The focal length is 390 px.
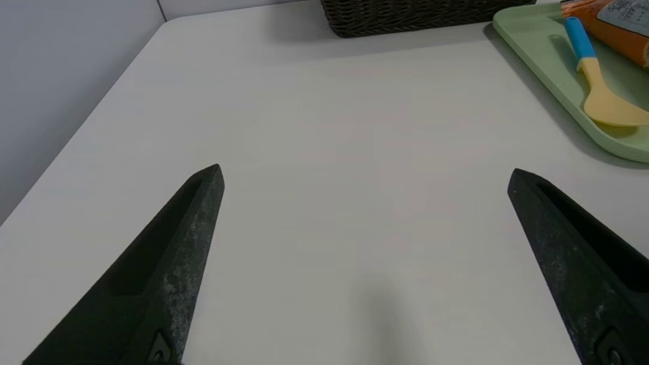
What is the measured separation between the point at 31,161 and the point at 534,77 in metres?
0.445

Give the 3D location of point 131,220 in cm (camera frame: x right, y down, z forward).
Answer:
(-13.3, 2.6, 26.7)

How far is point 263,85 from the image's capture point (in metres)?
0.388

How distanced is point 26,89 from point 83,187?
0.394 ft

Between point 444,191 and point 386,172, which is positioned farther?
point 386,172

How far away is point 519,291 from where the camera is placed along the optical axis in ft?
0.622

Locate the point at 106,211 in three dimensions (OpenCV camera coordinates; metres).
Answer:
(-0.155, 0.021, 0.277)

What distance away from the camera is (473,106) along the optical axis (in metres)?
0.314

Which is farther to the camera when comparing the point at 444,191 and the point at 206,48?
the point at 206,48

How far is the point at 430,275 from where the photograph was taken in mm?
203

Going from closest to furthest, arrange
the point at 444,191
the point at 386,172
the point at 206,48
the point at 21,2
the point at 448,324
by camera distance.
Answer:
the point at 448,324
the point at 444,191
the point at 386,172
the point at 21,2
the point at 206,48

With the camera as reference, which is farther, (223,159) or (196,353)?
(223,159)

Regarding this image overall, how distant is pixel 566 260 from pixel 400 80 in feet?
0.960

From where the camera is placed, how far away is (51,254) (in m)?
0.252

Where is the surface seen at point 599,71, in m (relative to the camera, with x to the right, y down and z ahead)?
(0.224, -0.090, 0.306)

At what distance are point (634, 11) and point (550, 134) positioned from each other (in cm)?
14.7

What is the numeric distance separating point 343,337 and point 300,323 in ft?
0.076

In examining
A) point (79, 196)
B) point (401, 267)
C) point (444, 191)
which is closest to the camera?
point (401, 267)

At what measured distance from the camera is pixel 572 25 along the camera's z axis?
1.157 feet

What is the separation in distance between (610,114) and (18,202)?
0.466m

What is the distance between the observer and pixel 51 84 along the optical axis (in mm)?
370

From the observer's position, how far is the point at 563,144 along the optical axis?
0.265 metres

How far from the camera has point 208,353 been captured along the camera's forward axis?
18.8 cm
